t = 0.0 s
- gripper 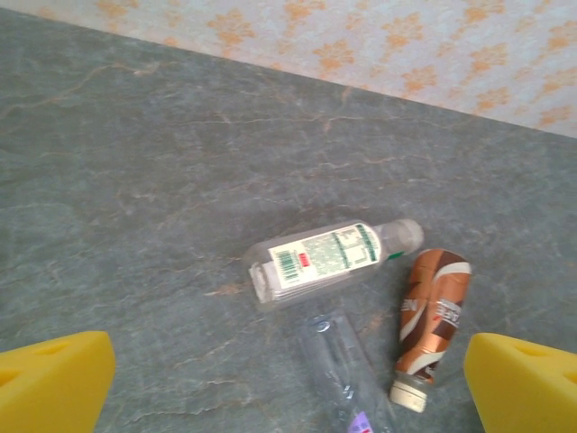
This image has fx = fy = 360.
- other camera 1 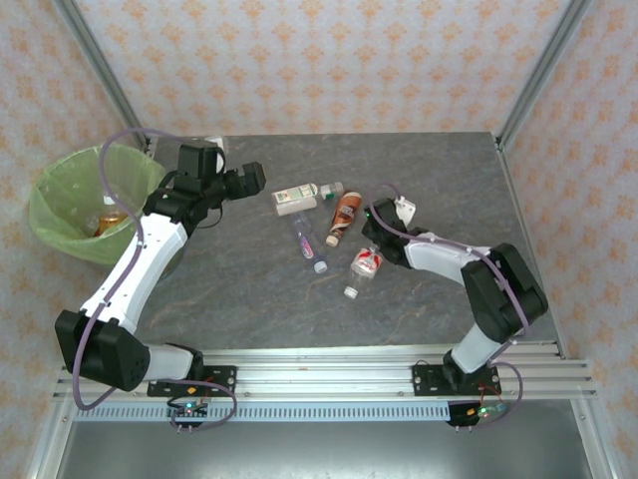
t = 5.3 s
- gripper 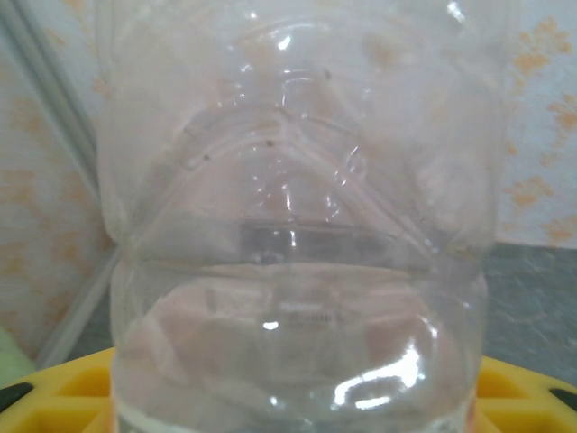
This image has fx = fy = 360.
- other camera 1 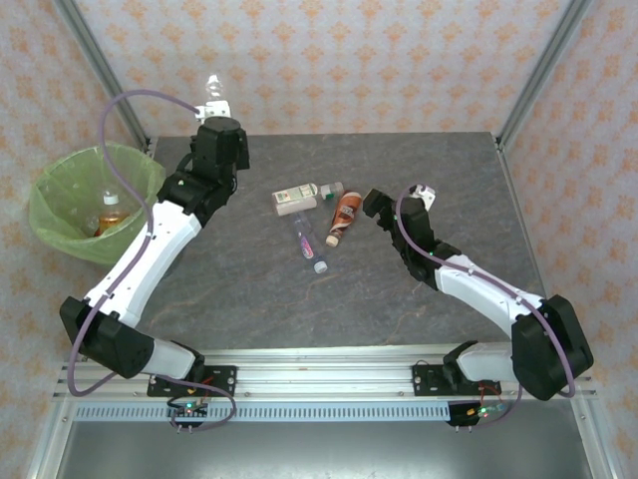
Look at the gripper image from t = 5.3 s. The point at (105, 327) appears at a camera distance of 48.3 cm.
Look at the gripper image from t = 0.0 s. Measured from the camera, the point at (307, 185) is 43.2 cm away.
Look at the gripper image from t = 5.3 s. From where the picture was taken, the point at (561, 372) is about 40.8 cm away.
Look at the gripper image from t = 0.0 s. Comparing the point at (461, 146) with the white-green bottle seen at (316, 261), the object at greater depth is the point at (461, 146).
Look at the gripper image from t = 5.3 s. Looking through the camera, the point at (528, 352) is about 42.4 cm away.
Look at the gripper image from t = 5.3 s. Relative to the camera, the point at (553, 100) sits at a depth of 38.4 cm.
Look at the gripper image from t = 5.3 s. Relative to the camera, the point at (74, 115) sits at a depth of 50.0 cm.
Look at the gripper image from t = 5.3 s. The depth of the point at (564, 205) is 47.6 cm.
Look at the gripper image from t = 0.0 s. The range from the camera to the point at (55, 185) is 33.8 cm.
